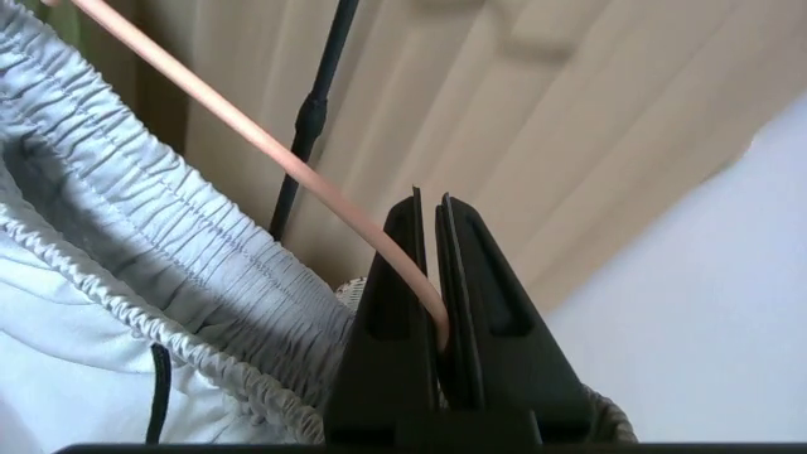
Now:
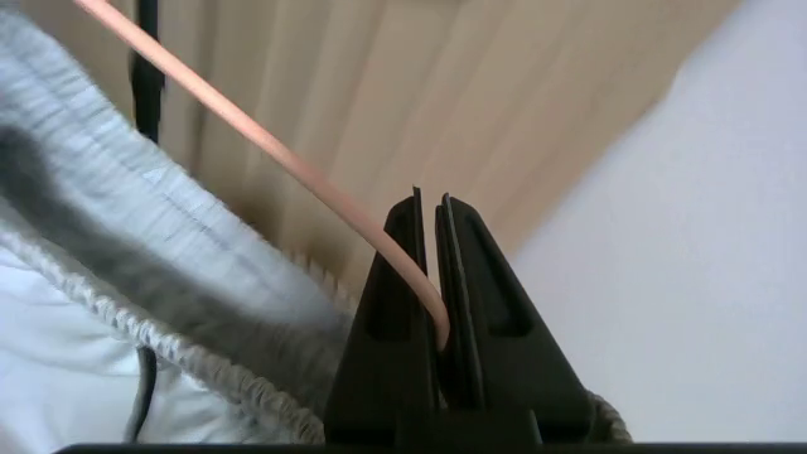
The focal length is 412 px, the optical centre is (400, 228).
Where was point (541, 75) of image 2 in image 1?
[620, 129]
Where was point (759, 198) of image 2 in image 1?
out of view
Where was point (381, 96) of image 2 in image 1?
[472, 139]
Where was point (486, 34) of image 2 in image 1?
[575, 92]
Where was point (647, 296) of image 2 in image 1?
[708, 342]
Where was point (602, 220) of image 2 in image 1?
[665, 264]
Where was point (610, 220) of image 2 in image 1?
[674, 265]
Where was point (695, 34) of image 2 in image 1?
[769, 100]
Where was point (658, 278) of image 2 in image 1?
[721, 324]
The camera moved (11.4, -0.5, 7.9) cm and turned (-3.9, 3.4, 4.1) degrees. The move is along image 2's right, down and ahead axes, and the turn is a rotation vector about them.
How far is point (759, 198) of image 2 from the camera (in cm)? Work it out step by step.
Match in image 1: out of view, so can't triangulate
Estimated depth ≈ 70.5 cm
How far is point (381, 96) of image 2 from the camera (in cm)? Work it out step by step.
Match in image 1: (472, 139)
Lens distortion: small
Without the rotation = (472, 139) rotated by (3.9, -3.4, -4.1) degrees = (440, 106)
Disparity in x = 440 - 381 = 59 px
Pixels from centre = 440 - 400 = 40 px
Depth = (focal length · move right - pixels from centre · move ahead) / disparity = (412 · 11.4 - 40 · 7.9) / 59 = (4696.8 - 316) / 59 = 4380.8 / 59 = 74.3 cm
